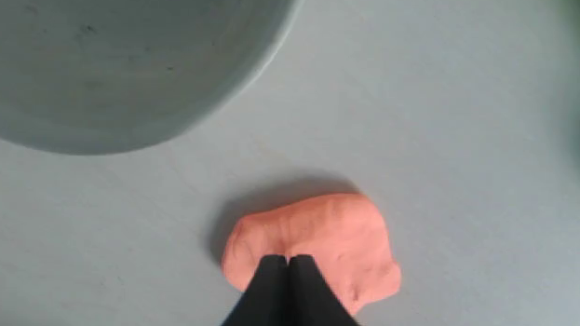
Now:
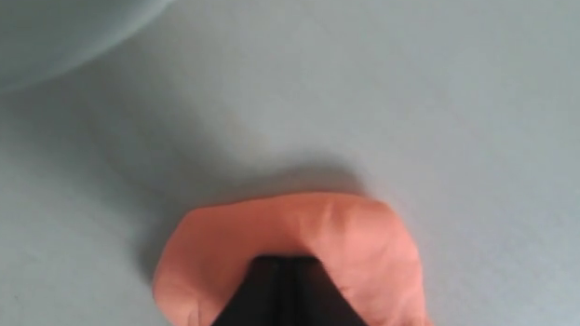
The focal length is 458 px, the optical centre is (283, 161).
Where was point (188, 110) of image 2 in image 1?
[233, 144]
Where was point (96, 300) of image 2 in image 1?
[177, 276]
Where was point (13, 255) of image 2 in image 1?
[121, 249]
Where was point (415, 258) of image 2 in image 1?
[386, 229]
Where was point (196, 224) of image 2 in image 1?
[243, 217]
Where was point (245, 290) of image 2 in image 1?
on the gripper
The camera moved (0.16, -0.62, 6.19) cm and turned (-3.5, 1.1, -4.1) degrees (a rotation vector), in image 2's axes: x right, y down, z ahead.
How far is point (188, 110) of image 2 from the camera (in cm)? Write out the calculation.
In image 1: (233, 144)
Lens distortion: small
With the camera's turn undone = (233, 144) rotated by (3.5, -1.1, 4.1) degrees = (226, 112)
Disparity in x = 226 − 188 = 38 px
Pixels from centre = 226 − 283 = -57 px
Depth = (focal length × move right − pixels from centre × move ahead) ÷ disparity = (458 × 0.16 − (-57) × 6.19) ÷ 38 = (73.28 − (-352.83)) ÷ 38 = 426.11 ÷ 38 = 11.2 cm
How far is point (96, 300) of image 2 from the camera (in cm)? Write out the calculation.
In image 1: (177, 276)
Lens distortion: small
With the camera's turn undone = (177, 276) rotated by (3.5, -1.1, 4.1) degrees = (162, 239)
Disparity in x = 162 − 96 = 66 px
Pixels from centre = 162 − 283 = -121 px
Depth = (focal length × move right − pixels from centre × move ahead) ÷ disparity = (458 × 0.16 − (-121) × 6.19) ÷ 66 = (73.28 − (-748.99)) ÷ 66 = 822.27 ÷ 66 = 12.5 cm
